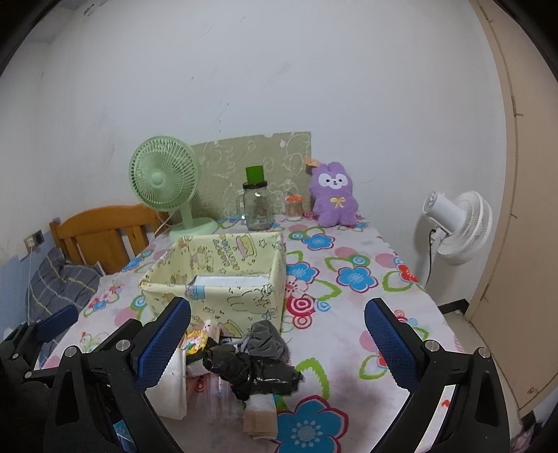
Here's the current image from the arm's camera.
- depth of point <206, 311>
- 25.8 cm or so.
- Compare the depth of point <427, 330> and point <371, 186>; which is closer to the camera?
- Point <427, 330>.
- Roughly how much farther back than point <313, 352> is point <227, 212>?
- Point <227, 212> is 51.5 cm farther back.
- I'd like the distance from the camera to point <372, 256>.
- That's 44.6 cm.
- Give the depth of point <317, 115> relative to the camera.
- Its depth is about 61.6 cm.
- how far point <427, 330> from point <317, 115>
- Straight line: 66.6 cm.
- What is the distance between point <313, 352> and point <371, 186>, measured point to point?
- Close to 64.1 cm.
